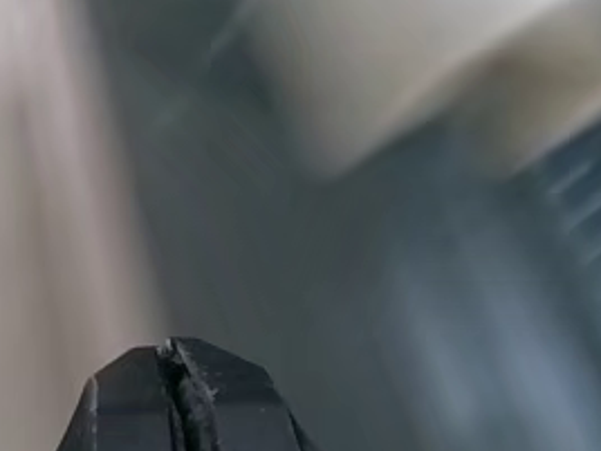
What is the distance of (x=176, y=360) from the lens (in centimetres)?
8.5

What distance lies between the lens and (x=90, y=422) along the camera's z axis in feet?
0.233

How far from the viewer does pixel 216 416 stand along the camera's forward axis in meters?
0.072

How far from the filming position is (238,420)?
7.2 centimetres
